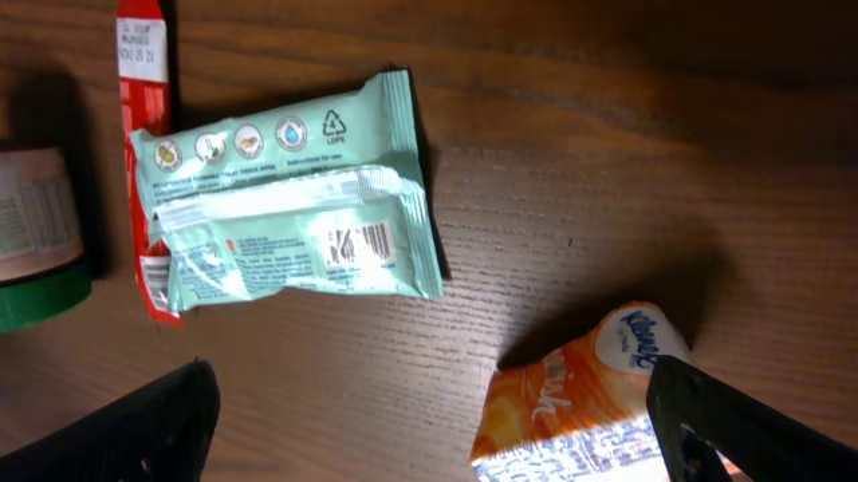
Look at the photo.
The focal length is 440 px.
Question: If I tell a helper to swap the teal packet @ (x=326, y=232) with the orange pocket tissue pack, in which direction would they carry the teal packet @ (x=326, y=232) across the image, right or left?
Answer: right

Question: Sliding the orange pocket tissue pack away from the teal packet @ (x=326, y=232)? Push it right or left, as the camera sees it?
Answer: right

